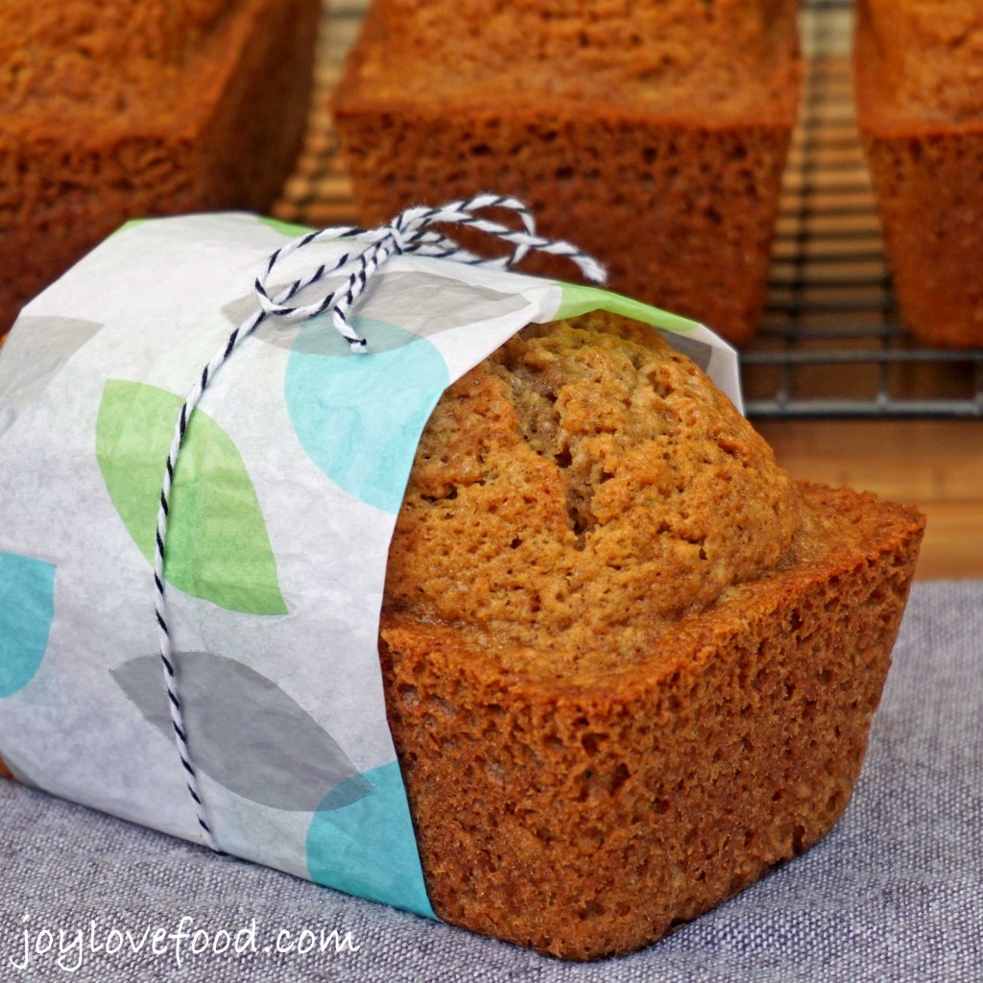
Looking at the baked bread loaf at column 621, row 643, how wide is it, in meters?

0.083

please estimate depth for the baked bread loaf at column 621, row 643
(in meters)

0.361

